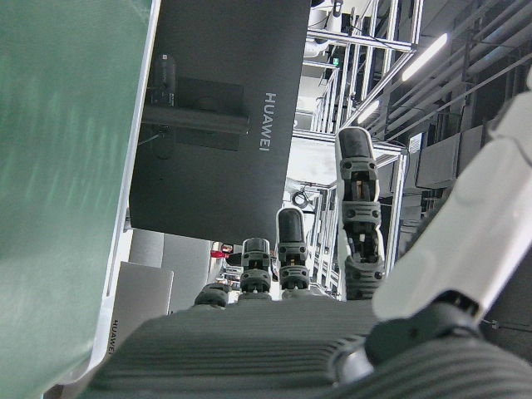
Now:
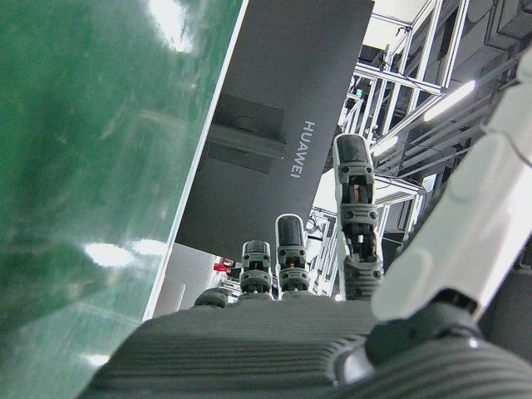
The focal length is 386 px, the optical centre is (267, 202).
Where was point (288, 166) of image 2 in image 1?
[256, 141]
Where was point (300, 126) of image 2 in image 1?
[261, 99]
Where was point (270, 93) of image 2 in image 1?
[227, 70]
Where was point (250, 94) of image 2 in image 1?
[207, 74]
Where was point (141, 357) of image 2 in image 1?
on the gripper
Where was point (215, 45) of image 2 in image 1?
[126, 22]
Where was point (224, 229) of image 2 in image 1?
[203, 212]
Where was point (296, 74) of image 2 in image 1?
[249, 47]
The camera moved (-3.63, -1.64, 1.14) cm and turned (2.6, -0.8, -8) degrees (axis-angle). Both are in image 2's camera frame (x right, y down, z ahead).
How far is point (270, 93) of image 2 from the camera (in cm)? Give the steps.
In image 1: (227, 70)
Lens distortion: small
With the camera's turn undone = (227, 70) rotated by (-2.6, 0.8, 8) degrees = (250, 86)
Disparity in x = 250 - 270 = -20 px
Pixels from centre = 250 - 267 = -17 px
Depth = (focal length × move right - pixels from centre × move ahead) / disparity = (386 × (-3.63) - (-17) × 1.14) / (-20) = (-1401.18 - (-19.38)) / (-20) = -1381.8 / (-20) = 69.1 cm
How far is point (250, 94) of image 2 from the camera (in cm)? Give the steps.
In image 1: (207, 74)
Lens distortion: small
With the camera's turn undone = (207, 74) rotated by (-2.6, 0.8, 8) degrees = (230, 87)
Disparity in x = 230 - 250 = -20 px
Pixels from centre = 230 - 267 = -37 px
Depth = (focal length × move right - pixels from centre × move ahead) / disparity = (386 × (-3.63) - (-37) × 1.14) / (-20) = (-1401.18 - (-42.18)) / (-20) = -1359 / (-20) = 68.0 cm
